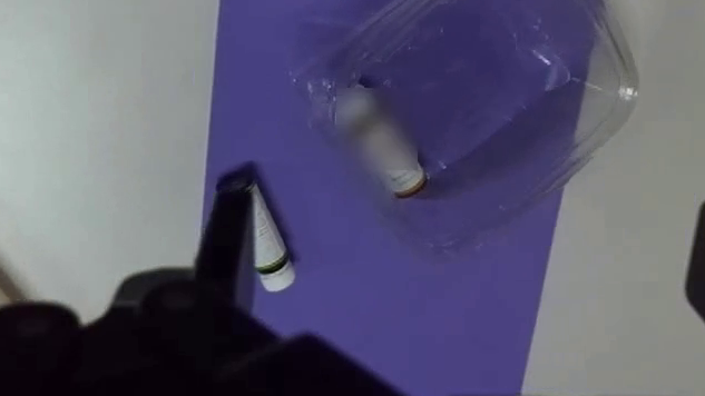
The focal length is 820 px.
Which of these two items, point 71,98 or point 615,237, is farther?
point 615,237

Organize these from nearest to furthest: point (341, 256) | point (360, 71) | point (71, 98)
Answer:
1. point (71, 98)
2. point (360, 71)
3. point (341, 256)

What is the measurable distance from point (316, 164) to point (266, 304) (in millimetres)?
102

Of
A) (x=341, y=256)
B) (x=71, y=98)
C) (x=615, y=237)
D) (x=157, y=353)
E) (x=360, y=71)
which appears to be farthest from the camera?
(x=615, y=237)

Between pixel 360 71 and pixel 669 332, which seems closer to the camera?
pixel 360 71

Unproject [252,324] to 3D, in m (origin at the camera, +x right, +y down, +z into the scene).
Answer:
(-0.014, 0.017, 0.111)

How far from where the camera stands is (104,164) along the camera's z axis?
47.6cm

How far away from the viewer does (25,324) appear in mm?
106

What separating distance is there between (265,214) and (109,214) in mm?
94

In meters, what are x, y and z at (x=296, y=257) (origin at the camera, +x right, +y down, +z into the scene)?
(-0.037, 0.039, 0.545)

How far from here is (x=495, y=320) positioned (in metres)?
0.624

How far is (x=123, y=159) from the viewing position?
18.88 inches

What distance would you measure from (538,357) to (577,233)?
107mm

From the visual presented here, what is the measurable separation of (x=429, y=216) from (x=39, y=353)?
1.558ft

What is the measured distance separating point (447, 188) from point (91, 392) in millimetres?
464

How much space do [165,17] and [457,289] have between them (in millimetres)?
288

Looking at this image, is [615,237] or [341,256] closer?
[341,256]

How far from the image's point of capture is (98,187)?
1.578 ft

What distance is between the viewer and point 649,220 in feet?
2.098

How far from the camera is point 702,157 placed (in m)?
0.633

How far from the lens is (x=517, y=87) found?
55.1 centimetres

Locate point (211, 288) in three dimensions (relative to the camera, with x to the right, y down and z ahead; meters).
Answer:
(-0.021, 0.013, 0.120)

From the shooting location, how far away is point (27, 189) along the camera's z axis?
1.532 feet
